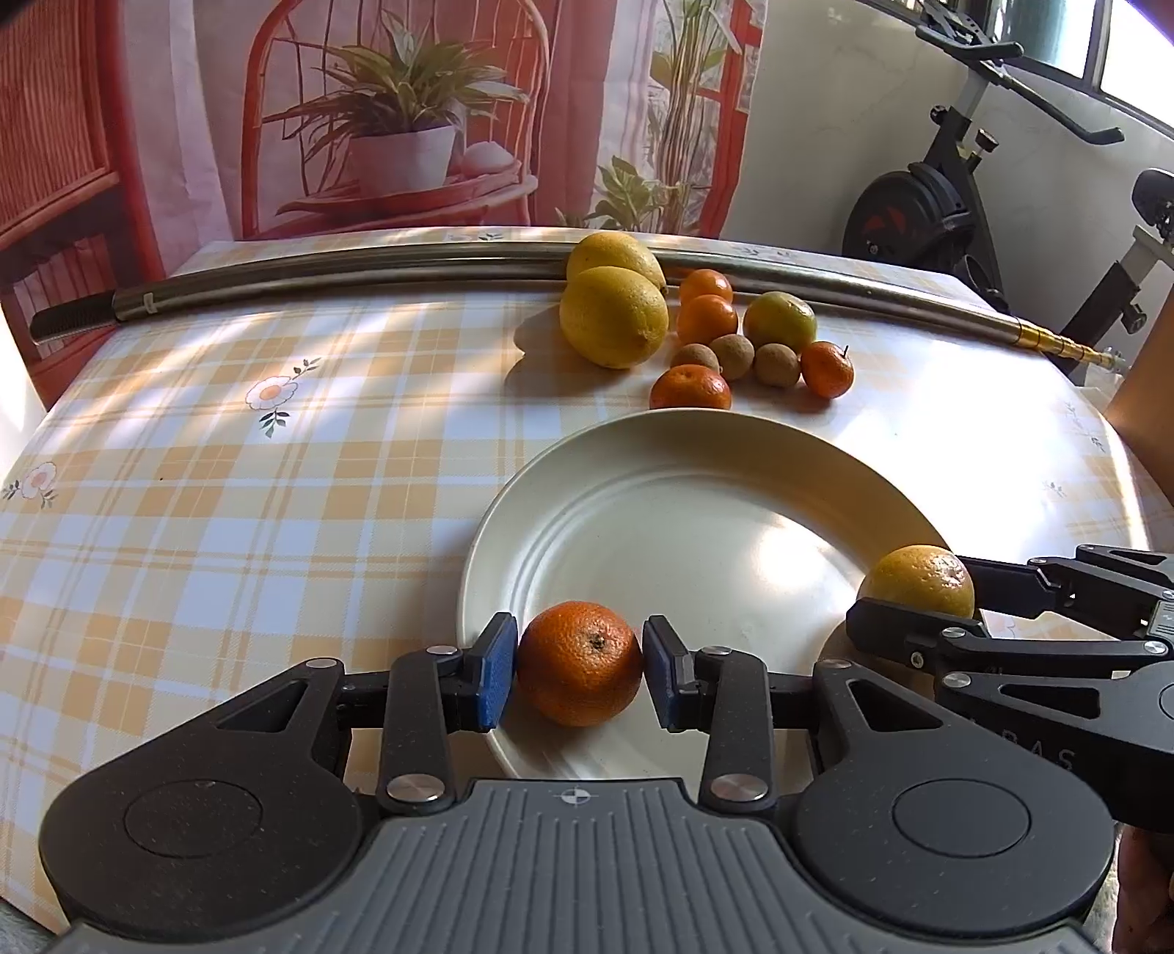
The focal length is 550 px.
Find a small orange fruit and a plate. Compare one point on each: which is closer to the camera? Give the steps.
Small orange fruit: pixel (687, 385), depth ≈ 25.1 cm
Plate: pixel (743, 528), depth ≈ 22.5 cm
Compare the depths: 22.5 < 25.1
Closer to the camera: plate
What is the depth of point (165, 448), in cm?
23.5
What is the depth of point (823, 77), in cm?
104.1
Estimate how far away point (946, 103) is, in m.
1.011
